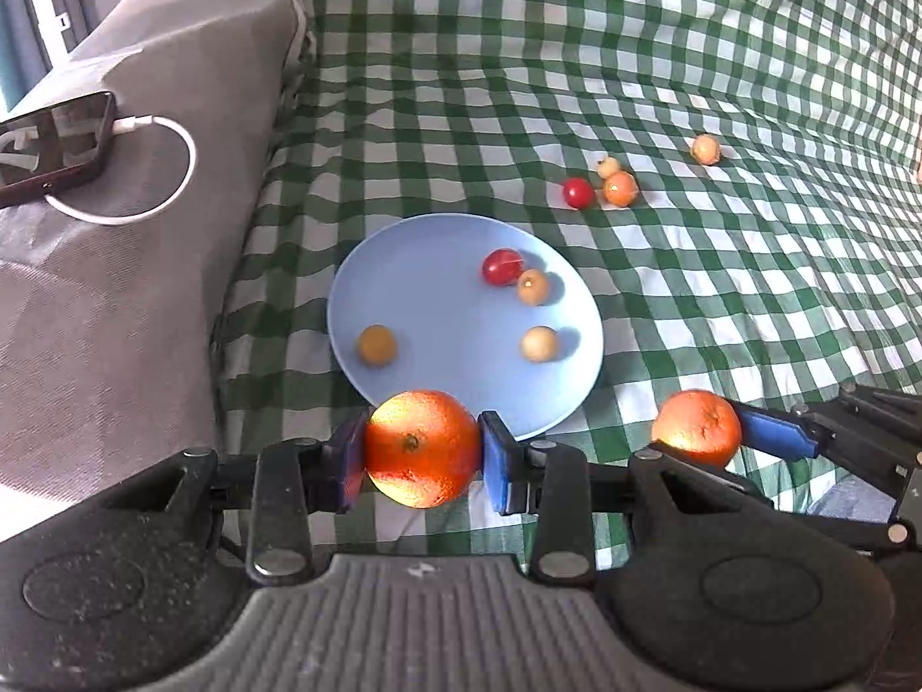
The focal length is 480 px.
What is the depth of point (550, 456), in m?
0.097
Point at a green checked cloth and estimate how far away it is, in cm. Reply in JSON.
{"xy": [698, 34], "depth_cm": 55.8}
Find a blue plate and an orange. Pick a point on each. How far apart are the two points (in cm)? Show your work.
Blue plate: pixel (439, 288), depth ≈ 35.7 cm
Orange: pixel (423, 448), depth ≈ 12.8 cm
Gap across the image ≈ 5.2 cm
Depth gap = 35.7 − 12.8 = 22.9 cm
Distance = √(gap across the image² + depth gap²) = √(5.2² + 22.9²) = 23.5 cm
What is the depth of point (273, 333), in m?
0.316
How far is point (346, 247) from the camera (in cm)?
37.3
